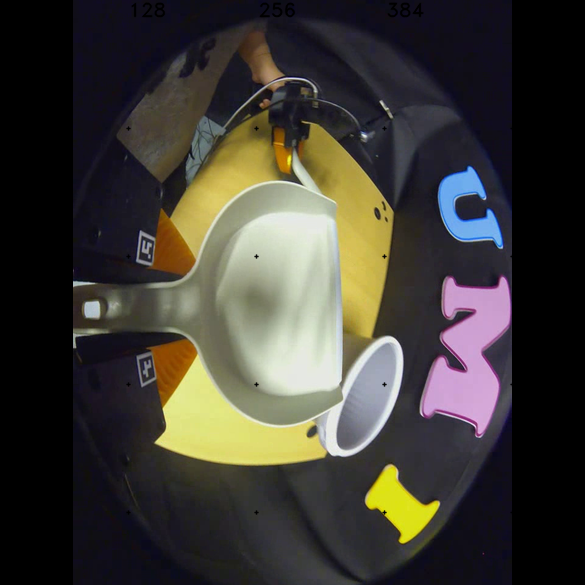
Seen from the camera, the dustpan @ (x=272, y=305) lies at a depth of 7.0 inches.
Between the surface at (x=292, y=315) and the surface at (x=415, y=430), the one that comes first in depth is the surface at (x=292, y=315).
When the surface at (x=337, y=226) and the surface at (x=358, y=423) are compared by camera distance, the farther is the surface at (x=337, y=226).
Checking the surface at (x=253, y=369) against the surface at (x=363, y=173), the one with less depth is the surface at (x=253, y=369).
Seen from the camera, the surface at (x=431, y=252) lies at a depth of 17.7 inches.
